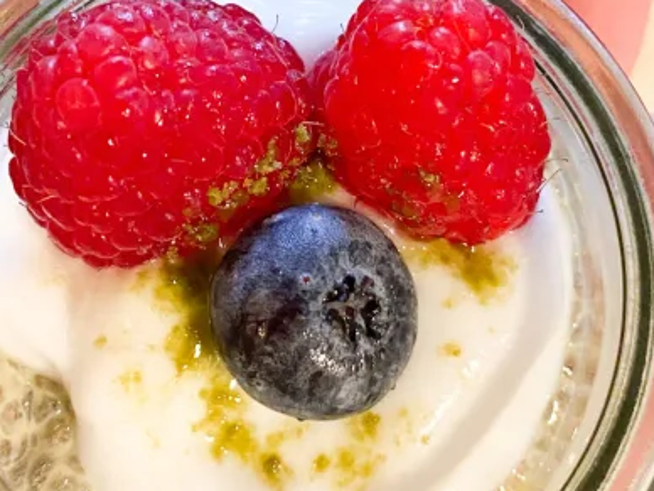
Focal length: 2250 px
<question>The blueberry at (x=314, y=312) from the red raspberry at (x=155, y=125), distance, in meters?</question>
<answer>Best guess: 0.019 m.</answer>
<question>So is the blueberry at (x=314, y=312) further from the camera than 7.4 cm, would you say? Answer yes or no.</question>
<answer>yes</answer>
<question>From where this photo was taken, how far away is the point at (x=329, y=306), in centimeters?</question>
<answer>Looks like 17.1 cm.</answer>
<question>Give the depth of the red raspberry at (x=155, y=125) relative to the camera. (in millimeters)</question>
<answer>The depth is 171 mm.</answer>
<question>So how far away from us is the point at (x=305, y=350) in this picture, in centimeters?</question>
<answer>17.1 cm from the camera.</answer>
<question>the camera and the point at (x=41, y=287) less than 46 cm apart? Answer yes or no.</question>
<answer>yes</answer>
